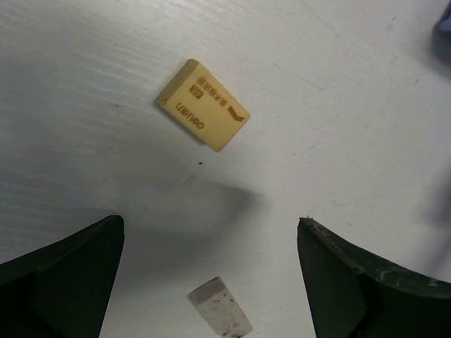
What is the longest measurement of the tan eraser at (203,105)? Measure in inches. Tell me briefly. -> Around 1.3 in long.
How wide should I open the fingers to get around the tan eraser at (203,105)? Measure in inches. Tell me briefly. -> Around 0.9 in across.
Which one is closer to the lens, the tan eraser at (203,105) or the smaller grey-white eraser at (221,310), in this image? Tell me briefly. -> Closer: the tan eraser
